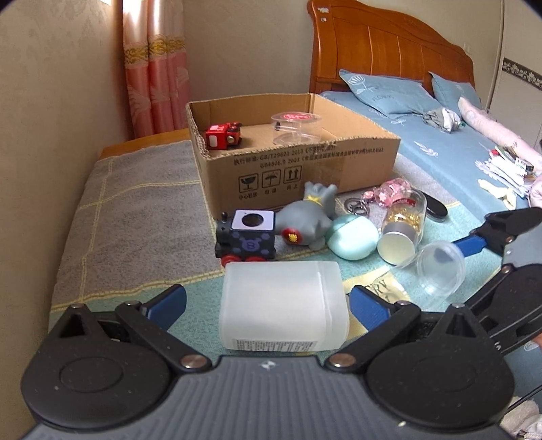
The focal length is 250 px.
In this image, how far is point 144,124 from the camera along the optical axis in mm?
647

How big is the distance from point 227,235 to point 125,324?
13.1cm

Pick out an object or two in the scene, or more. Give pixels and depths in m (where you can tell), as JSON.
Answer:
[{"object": "mint-green case", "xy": [354, 237], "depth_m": 0.230}, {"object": "clear round tub", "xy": [296, 129]}, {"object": "black toy train", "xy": [246, 239], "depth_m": 0.199}, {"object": "blanket-covered bed", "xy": [136, 217], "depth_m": 0.266}, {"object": "frosted white container", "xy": [284, 306], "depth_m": 0.153}, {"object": "grey toy animal", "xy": [310, 220], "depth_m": 0.217}]

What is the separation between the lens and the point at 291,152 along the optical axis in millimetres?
241

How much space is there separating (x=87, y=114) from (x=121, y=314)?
0.466 metres

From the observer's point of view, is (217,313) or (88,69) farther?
(88,69)

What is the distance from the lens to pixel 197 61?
110.7cm

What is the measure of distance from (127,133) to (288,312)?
75.2 centimetres

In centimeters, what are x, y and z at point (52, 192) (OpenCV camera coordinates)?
(-27.3, -4.4, 23.2)

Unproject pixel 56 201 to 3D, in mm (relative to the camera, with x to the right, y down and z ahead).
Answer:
(-272, -32, 238)

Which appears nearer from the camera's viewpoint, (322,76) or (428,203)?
(428,203)

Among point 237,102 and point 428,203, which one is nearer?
point 428,203

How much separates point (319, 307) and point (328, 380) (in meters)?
0.102

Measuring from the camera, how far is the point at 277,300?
15.6 cm

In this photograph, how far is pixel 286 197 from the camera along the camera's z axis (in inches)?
10.99

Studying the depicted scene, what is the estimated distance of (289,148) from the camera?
23.7 centimetres

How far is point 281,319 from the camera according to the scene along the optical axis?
148 mm

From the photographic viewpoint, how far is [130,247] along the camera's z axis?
0.771ft
